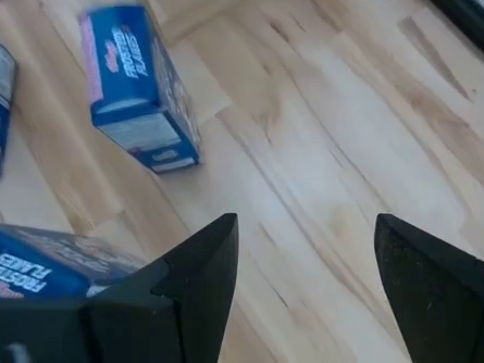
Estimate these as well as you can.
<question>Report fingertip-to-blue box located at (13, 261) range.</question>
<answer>roughly 15.2 centimetres</answer>
